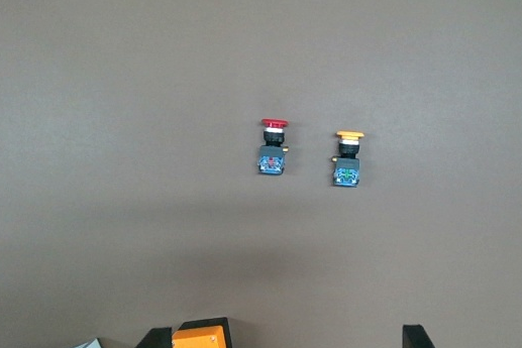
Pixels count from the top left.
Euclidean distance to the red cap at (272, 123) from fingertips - 41 cm
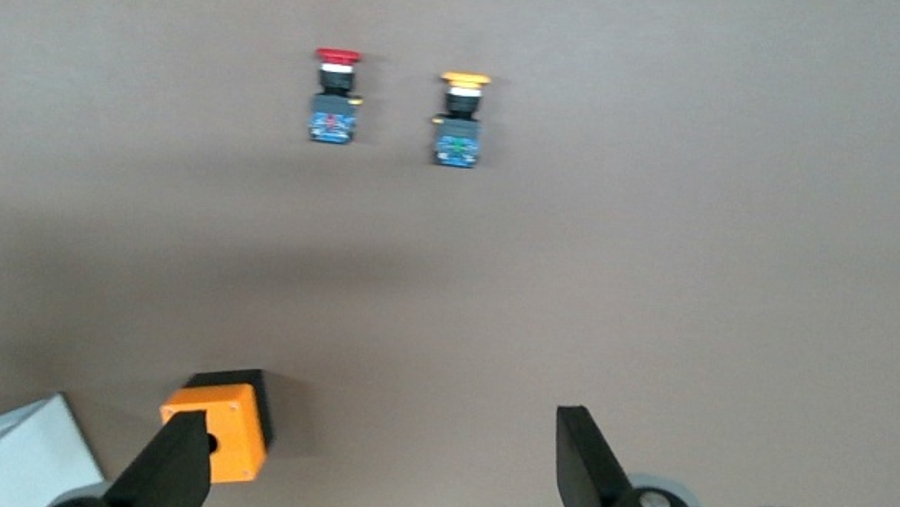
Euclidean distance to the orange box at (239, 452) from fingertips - 42 cm
